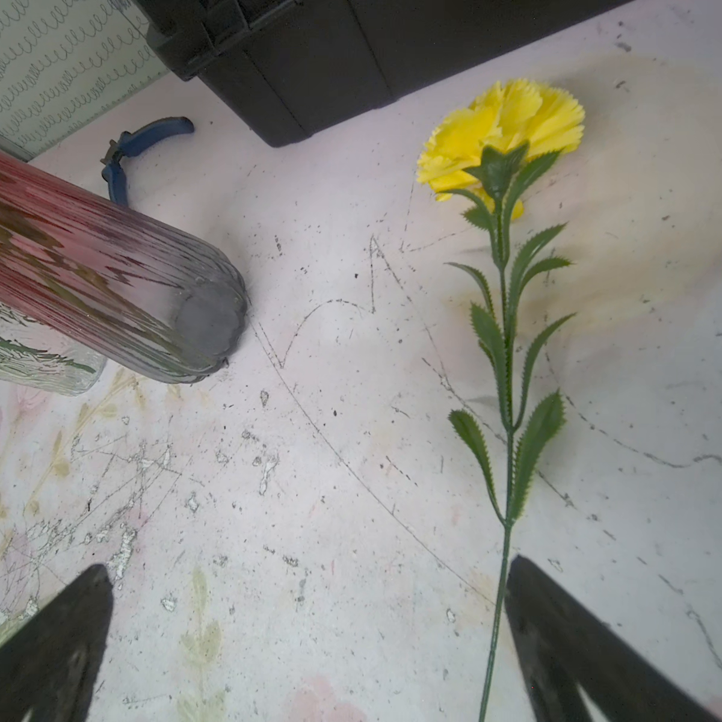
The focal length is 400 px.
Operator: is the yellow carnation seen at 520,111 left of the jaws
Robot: no
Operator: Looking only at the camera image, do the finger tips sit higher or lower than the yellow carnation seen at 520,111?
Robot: lower
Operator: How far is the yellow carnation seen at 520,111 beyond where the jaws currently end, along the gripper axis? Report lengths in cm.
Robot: 14.0
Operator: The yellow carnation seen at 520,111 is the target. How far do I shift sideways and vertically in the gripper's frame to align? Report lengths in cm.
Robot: right by 9.3, up by 9.7
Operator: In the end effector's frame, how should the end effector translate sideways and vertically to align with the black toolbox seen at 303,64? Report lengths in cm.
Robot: left by 0.3, up by 12.6
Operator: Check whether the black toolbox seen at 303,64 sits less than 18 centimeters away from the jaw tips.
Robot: no
